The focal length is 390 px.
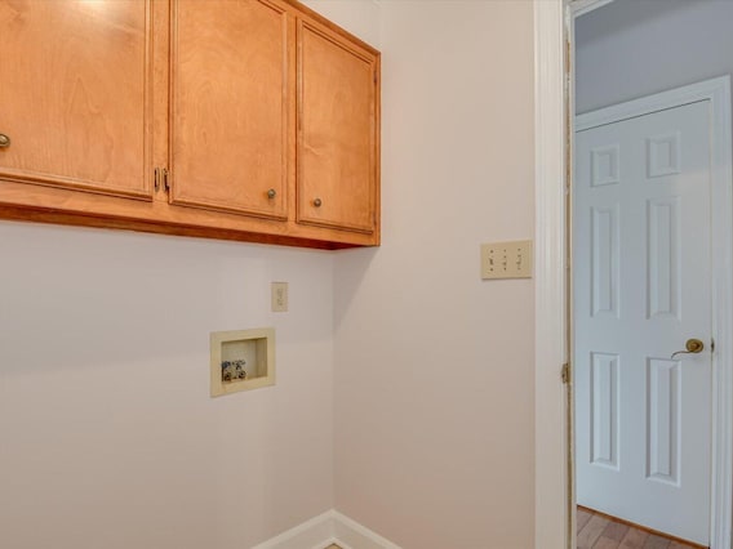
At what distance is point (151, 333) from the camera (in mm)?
1341

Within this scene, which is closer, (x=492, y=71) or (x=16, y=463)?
(x=16, y=463)

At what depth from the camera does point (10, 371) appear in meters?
1.09

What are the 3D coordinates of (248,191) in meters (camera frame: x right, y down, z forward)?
(-0.39, -0.27, 1.28)

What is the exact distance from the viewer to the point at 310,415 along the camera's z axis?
1809 millimetres

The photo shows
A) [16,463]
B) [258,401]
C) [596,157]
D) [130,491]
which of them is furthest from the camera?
[596,157]

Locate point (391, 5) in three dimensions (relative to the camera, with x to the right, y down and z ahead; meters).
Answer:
(0.11, -1.16, 1.67)

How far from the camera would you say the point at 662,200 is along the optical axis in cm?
193

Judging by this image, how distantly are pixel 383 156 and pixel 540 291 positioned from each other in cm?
88

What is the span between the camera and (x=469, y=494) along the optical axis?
1.41 metres

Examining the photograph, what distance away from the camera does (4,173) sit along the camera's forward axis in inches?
34.2

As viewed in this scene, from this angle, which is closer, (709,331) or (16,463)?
(16,463)

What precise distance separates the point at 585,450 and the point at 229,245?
2191 mm

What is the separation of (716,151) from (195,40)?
2.22 m

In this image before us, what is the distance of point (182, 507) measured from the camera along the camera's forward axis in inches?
55.0

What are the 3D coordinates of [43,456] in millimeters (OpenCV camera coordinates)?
(-930, 525, 1129)

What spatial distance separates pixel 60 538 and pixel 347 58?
191 centimetres

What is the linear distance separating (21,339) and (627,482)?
268cm

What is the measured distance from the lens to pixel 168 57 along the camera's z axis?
1116 mm

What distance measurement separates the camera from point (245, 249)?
1.59 m

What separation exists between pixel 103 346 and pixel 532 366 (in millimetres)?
1373

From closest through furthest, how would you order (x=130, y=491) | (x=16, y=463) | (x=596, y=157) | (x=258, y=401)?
(x=16, y=463) → (x=130, y=491) → (x=258, y=401) → (x=596, y=157)
